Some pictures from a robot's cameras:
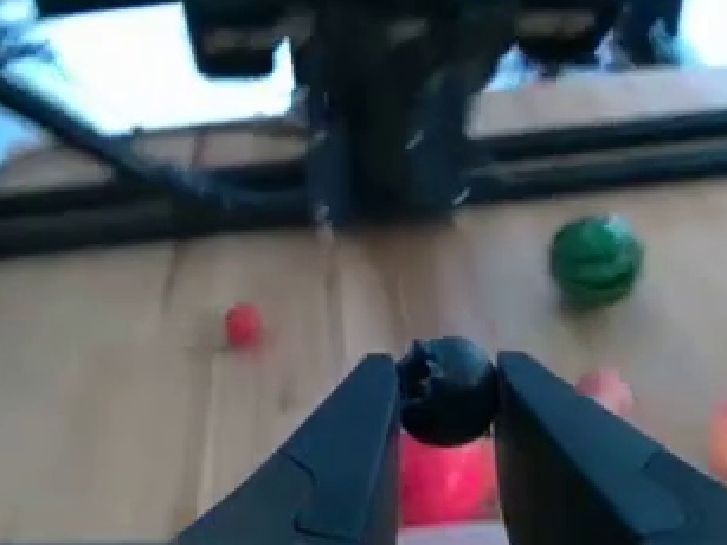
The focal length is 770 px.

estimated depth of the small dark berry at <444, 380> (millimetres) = 97
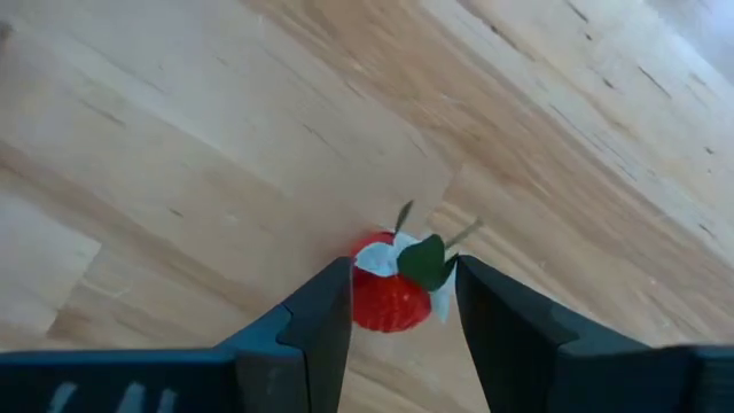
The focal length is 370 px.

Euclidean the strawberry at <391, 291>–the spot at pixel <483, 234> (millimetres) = 44
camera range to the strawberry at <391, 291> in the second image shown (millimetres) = 123
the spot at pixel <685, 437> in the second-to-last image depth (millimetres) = 444
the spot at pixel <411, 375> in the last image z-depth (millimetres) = 144
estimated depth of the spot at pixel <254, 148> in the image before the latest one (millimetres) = 706
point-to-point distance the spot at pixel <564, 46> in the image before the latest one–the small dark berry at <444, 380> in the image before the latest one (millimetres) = 298
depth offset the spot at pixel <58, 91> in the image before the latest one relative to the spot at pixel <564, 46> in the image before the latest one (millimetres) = 209
